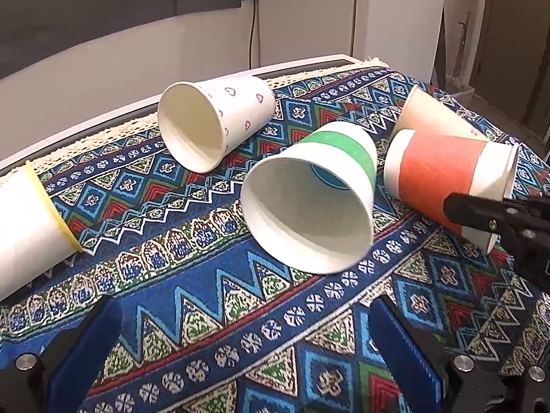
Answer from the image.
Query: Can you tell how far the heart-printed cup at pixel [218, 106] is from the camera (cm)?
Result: around 21.0 centimetres
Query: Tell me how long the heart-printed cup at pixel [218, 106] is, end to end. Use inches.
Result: around 3.9 inches
